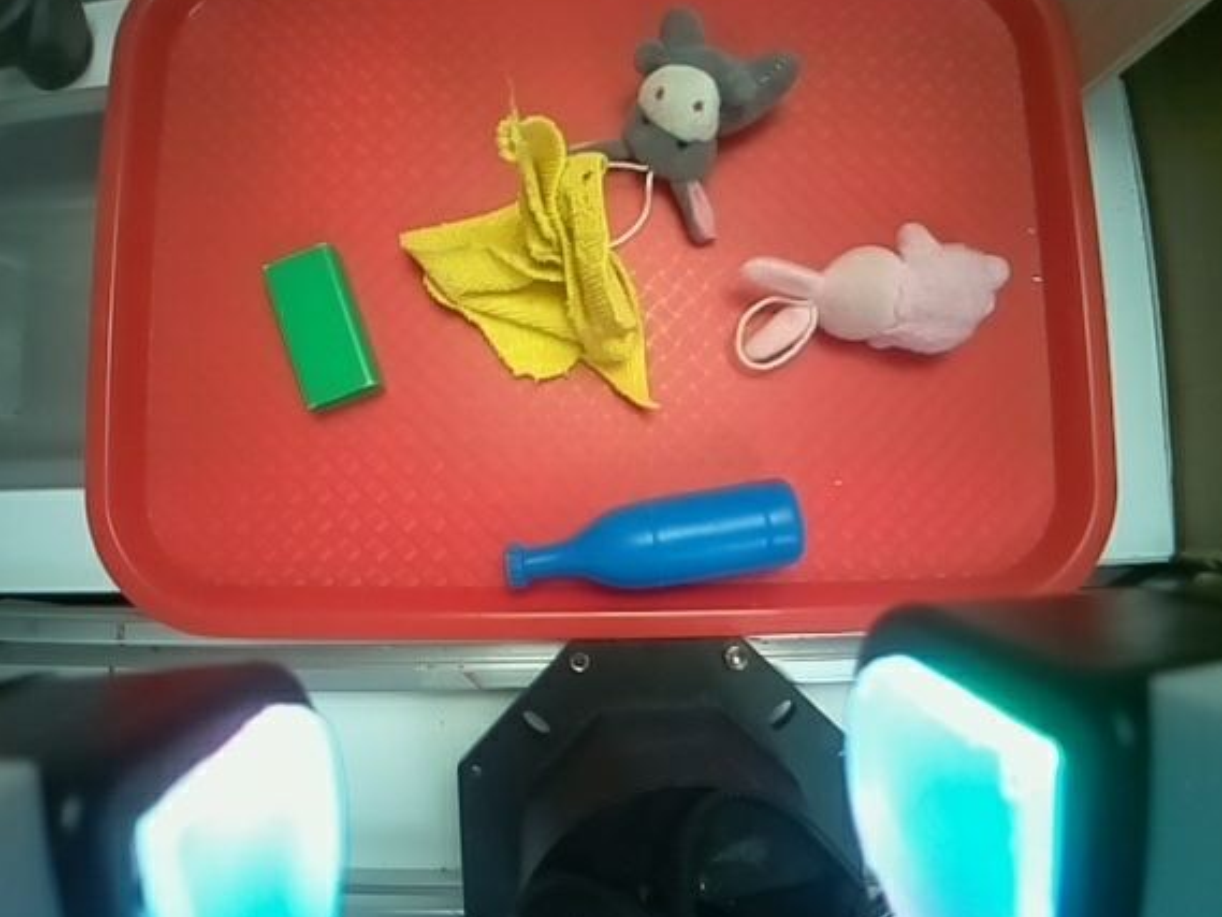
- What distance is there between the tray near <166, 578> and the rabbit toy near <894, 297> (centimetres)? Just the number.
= 29.1
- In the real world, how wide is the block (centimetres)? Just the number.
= 3.1
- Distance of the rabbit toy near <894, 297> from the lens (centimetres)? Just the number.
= 24.8
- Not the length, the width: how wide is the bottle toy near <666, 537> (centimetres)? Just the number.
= 3.1
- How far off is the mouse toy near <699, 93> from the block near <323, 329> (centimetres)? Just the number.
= 16.5
